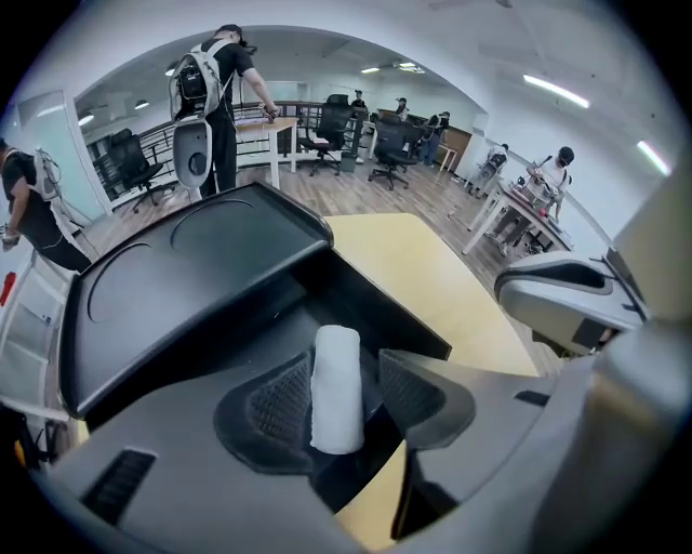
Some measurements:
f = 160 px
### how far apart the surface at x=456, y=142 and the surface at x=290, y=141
Approximately 522 cm.

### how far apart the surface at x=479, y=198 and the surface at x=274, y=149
Approximately 468 cm.

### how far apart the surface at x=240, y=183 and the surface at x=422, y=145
Approximately 473 cm.

